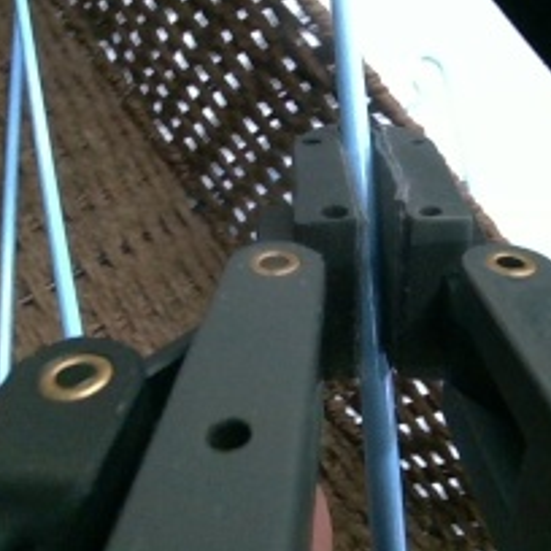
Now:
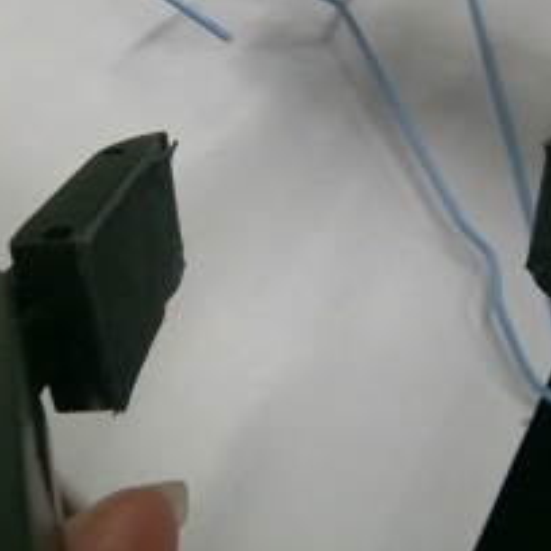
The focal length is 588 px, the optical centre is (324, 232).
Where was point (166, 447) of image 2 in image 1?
hidden
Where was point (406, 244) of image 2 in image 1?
hidden
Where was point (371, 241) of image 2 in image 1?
hidden
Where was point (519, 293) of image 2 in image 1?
out of view
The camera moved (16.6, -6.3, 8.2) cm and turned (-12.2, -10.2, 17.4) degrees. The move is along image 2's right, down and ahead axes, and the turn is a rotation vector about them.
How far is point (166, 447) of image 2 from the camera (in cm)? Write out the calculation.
In image 1: hidden, so can't triangulate
Estimated depth: about 20.0 cm
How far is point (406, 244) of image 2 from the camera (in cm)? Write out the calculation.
In image 1: hidden, so can't triangulate
Estimated depth: about 26.7 cm
